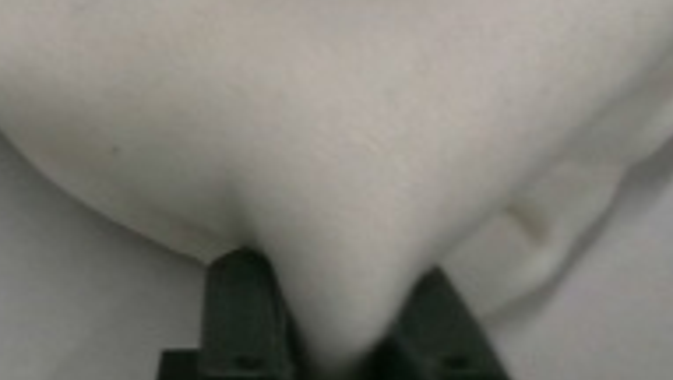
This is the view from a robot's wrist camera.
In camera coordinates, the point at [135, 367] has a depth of 0.107 m.
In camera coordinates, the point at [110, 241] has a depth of 0.120 m.
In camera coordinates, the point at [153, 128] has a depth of 0.090 m.
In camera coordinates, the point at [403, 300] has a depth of 0.084 m.
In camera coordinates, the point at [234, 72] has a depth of 0.087 m.
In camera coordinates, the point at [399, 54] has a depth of 0.089 m.
